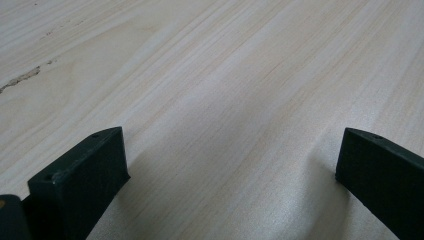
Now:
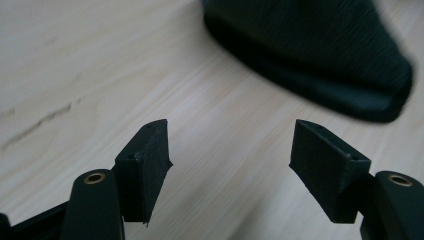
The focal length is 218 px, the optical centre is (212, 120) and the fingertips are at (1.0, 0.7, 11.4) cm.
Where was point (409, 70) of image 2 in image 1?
out of view
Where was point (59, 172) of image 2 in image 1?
[24, 152]
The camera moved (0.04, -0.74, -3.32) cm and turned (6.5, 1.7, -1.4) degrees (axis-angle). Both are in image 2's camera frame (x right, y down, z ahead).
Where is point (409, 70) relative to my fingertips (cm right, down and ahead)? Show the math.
Same point in image 1: out of view, so can't triangulate
Depth ≈ 18.6 cm
Right of the camera ≈ 17.0 cm
Down from the camera ≈ -4.3 cm
From the fingertips = (right, down, depth) − fingertips = (17.0, -4.3, 18.6) − (1.0, 0.7, 11.4) = (16.0, -5.0, 7.2) cm
Between the fingers? no
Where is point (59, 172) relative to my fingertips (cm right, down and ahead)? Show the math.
Same point in image 1: (24, 152)
Lens distortion: small
Without the rotation = (24, 152) rotated by (-6.5, -1.7, 1.4) degrees = (7, 174)
Parallax in x = 7 − 59 = -52 px
Pixels from centre = 7 − 212 = -205 px
Depth = (focal length × move right − pixels from centre × move ahead) ÷ parallax = (218 × 0.04 − (-205) × (-3.32)) ÷ (-52) = (8.72 − 680.6) ÷ (-52) = -671.88 ÷ (-52) = 12.9 cm
Right of the camera = (x − centre x) × depth ÷ focal length = (59 − 212) × 12.9 ÷ 218 = -9.1 cm
Down from the camera = (y − centre y) × depth ÷ focal length = (172 − 120) × 12.9 ÷ 218 = 3.1 cm
From the fingertips = (right, down, depth) − fingertips = (-9.1, 3.1, 12.9) − (1.0, 0.7, 11.4) = (-10.1, 2.4, 1.5) cm
Between the fingers? no
